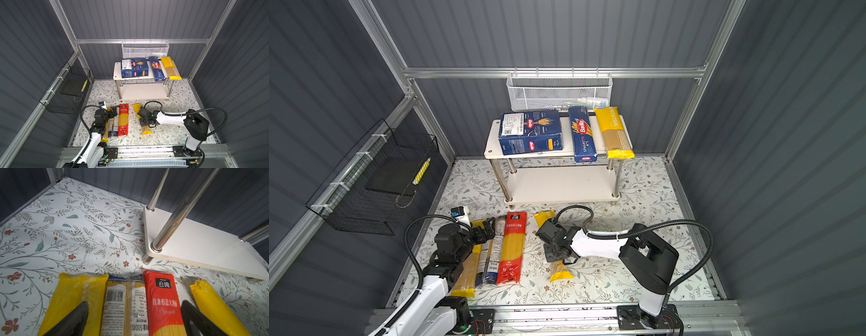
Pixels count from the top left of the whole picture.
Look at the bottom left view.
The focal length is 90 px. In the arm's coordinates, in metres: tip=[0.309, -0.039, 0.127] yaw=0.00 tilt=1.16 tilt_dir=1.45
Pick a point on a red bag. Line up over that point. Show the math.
Red bag: pixel (161, 299)
Going straight down, the gripper lands at: (118, 318)
Error right in the picture ~ 0.087 m
Error up in the picture ~ 0.033 m
Picture right, in the arm's axes = (cos(yaw), sin(yaw)) = (cos(0.00), sin(0.00)) = (1.000, 0.000)
Picture up, in the arm's axes = (-sin(yaw), cos(yaw)) = (0.000, 1.000)
Move = error right * picture right + error up * picture up = 0.087 * (1.000, 0.000) + 0.033 * (0.000, 1.000) = (0.087, 0.033) m
Goal = tip + move = (0.309, -0.039) + (0.087, 0.033) = (0.396, -0.006) m
Distance to move = sqrt(0.087**2 + 0.033**2) = 0.093 m
Lined up to begin with (within 0.02 m)? 0.093 >= 0.02, so no
